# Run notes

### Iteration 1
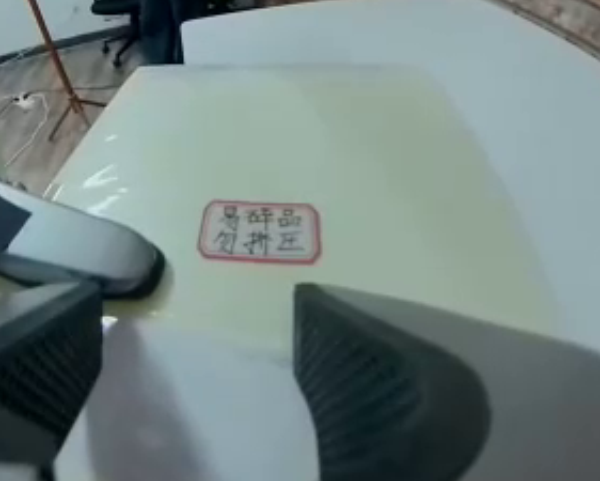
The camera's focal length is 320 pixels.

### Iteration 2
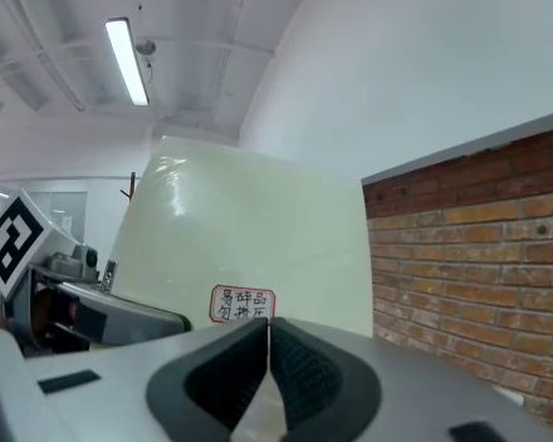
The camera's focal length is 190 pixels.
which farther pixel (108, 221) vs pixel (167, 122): Pixel (167, 122).
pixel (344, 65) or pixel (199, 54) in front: Pixel (344, 65).
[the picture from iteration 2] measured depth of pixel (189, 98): 2.39 m.
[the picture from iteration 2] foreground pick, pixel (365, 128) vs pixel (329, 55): Pixel (365, 128).
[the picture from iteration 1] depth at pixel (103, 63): 1.79 m.
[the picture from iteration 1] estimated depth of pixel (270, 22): 0.43 m.
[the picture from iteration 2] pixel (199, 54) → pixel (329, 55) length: 1.76 m.
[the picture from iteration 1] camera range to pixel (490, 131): 0.29 m.
